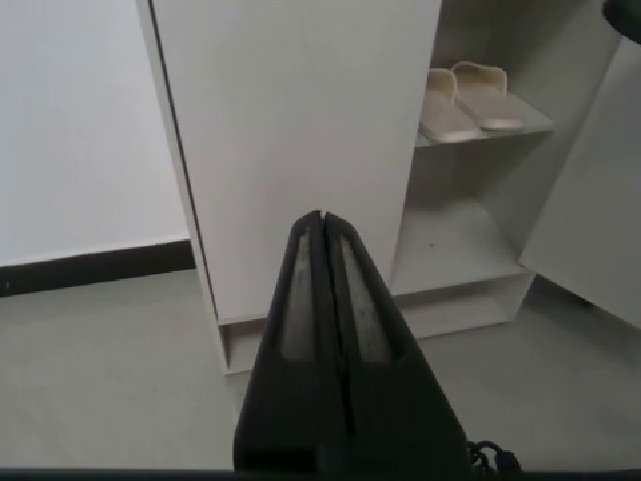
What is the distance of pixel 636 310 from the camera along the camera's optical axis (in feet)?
1.82

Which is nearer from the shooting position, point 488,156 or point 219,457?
point 219,457

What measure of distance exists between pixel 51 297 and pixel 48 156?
26.2cm

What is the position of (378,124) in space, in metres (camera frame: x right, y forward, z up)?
(0.052, 0.410, 0.106)

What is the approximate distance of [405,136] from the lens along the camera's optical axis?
0.43 meters

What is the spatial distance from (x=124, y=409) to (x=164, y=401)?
0.06 metres

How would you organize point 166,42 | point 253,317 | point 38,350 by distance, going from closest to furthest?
point 166,42 → point 253,317 → point 38,350

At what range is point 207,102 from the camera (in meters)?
0.35

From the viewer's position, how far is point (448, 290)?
2.395ft

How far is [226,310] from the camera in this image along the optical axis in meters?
0.52

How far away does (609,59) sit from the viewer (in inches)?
18.89

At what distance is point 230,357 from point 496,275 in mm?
395

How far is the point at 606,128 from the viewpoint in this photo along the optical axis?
0.49 metres

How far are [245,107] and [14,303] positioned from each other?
0.62 m

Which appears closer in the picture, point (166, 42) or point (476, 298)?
point (166, 42)

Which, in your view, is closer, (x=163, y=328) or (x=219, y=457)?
(x=219, y=457)

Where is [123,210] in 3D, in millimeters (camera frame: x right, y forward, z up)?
(-318, 688, 49)

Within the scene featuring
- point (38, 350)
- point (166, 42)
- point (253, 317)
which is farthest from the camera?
point (38, 350)

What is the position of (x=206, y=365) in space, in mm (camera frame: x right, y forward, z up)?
(-173, 650, -188)

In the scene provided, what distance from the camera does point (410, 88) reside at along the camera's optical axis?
39.6 cm

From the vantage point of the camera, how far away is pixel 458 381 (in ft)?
2.15

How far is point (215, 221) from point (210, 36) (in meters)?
0.17
